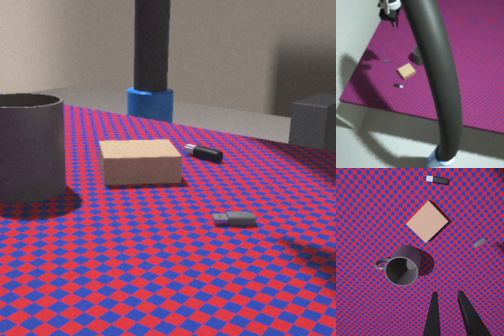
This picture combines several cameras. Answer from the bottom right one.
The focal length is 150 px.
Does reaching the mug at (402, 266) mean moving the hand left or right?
left
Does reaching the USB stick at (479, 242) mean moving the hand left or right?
right
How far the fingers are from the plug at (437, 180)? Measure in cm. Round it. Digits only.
31
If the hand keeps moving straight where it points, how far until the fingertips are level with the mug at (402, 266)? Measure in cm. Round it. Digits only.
31
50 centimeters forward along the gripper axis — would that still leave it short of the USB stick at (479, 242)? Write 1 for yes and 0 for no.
0
